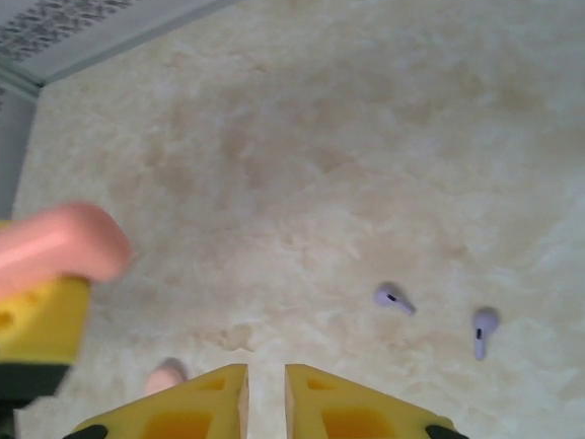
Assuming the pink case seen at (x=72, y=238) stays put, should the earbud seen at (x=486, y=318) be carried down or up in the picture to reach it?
Up
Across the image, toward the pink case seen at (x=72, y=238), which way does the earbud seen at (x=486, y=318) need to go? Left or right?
Left
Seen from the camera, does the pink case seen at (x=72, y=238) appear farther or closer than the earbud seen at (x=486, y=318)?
Closer
